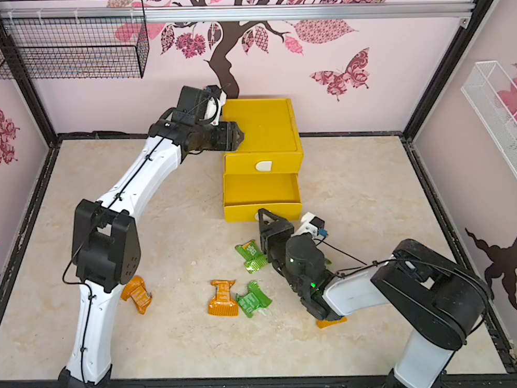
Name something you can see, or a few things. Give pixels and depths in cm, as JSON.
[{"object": "black wire basket", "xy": [8, 48], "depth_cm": 99.7}, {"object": "white wire shelf basket", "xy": [510, 131], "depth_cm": 85.8}]
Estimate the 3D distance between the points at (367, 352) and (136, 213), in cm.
60.7
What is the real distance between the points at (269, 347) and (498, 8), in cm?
96.0
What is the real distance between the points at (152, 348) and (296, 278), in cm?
35.7
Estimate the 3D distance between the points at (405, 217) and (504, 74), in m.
0.415
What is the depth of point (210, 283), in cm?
90.9
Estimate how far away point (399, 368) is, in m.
0.639
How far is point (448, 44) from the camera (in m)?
1.028
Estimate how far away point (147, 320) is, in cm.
86.9
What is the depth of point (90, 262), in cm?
58.2
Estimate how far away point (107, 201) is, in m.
0.577
